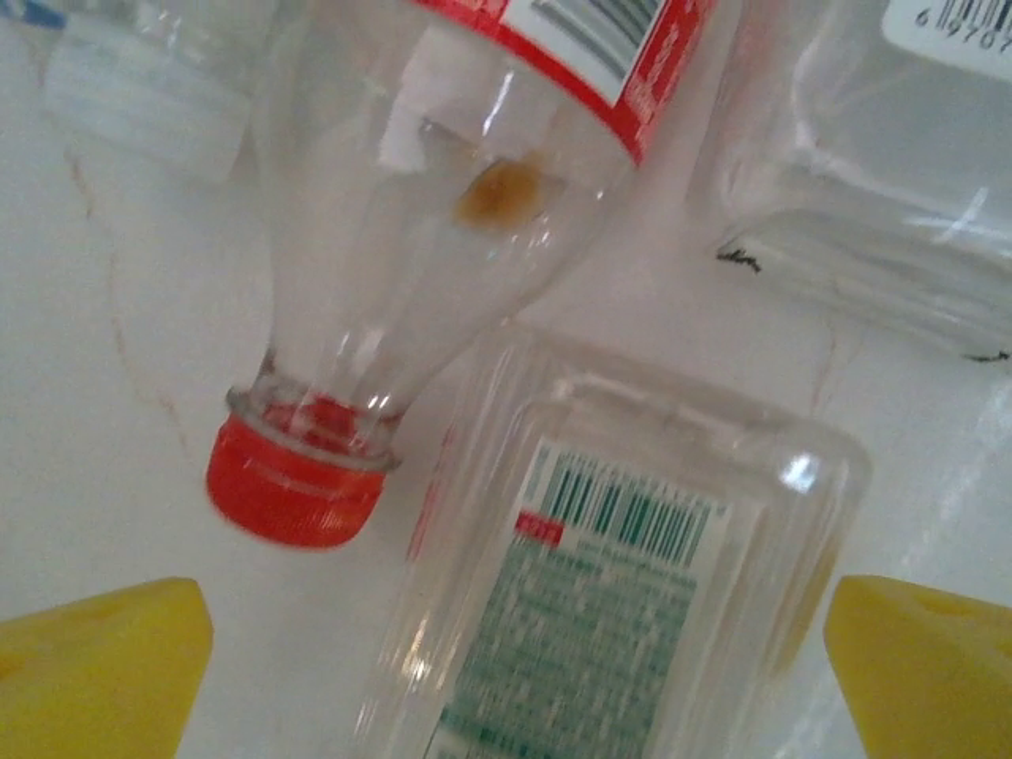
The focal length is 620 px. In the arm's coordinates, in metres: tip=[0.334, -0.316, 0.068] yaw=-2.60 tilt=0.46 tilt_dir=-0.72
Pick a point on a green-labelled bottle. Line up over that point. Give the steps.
Green-labelled bottle: at (633, 601)
Where the gripper would land: (517, 609)
Offset right in the image ≈ 0.017 m
Offset up in the image ≈ 0.006 m
Image right, in the arm's axes = (cos(yaw), sin(yaw)) = (cos(-2.60), sin(-2.60)) = (-0.857, -0.516)
Image up, in the arm's axes = (-sin(yaw), cos(yaw)) = (0.516, -0.857)
Move = offset right × image right + offset up × image up = 0.017 × (-0.857, -0.516) + 0.006 × (0.516, -0.857) = (-0.011, -0.014) m
Target = tip + move = (0.334, -0.316) + (-0.011, -0.014) = (0.323, -0.330) m
Length of the move = √((-0.011)² + (-0.014)²) = 0.018 m
Lined up before the move (within 0.02 m)? 0.018 < 0.02, so yes
